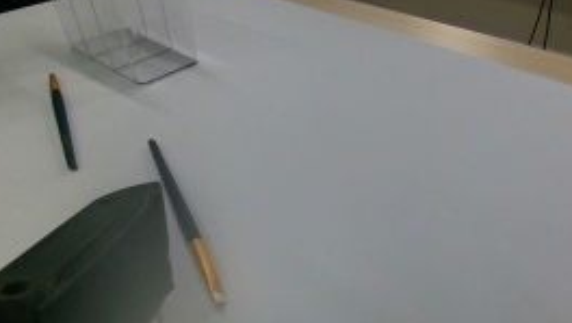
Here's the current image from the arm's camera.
Distance of the spot at x=81, y=126 from the lens? Tell me briefly. -> 36.2 centimetres, roughly.
farther from camera: the spot at x=59, y=239 or the spot at x=417, y=233? Answer in a sentence. -> The spot at x=417, y=233 is further.
Calculate the distance from the spot at x=525, y=250 to the spot at x=81, y=126. Tell me briefly. -> 30.9 centimetres
